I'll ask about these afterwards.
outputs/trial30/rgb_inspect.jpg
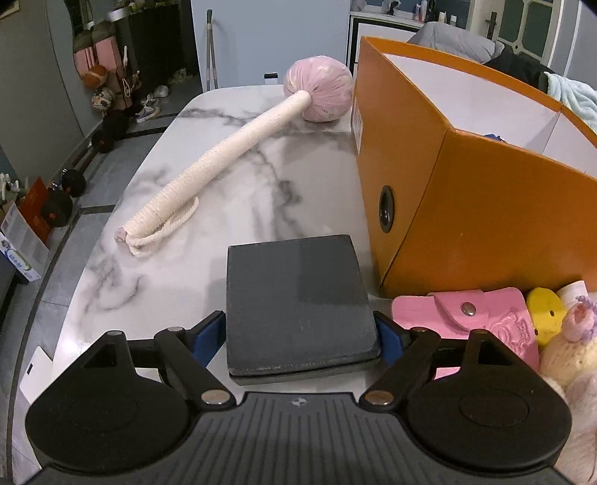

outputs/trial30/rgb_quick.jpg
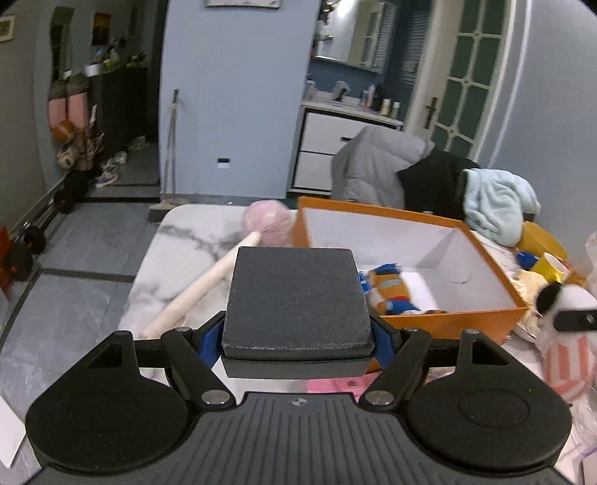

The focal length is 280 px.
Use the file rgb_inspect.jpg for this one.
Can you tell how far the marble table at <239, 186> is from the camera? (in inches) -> Around 9.1 inches.
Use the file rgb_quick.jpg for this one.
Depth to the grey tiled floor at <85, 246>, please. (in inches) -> 53.1 inches, roughly.
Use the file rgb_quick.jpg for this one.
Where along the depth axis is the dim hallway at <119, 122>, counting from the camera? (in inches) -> 87.1 inches.
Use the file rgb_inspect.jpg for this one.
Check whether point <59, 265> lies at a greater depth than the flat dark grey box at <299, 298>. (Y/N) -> Y.
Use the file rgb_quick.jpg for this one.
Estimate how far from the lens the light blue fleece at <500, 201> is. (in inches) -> Somewhere near 25.7 inches.
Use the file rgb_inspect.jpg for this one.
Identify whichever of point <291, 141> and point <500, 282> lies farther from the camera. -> Farther: point <291, 141>
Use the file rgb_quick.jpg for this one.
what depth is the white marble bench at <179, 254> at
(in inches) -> Roughly 16.2 inches from the viewpoint.
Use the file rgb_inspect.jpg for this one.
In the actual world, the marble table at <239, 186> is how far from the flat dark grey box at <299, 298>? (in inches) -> 5.4 inches
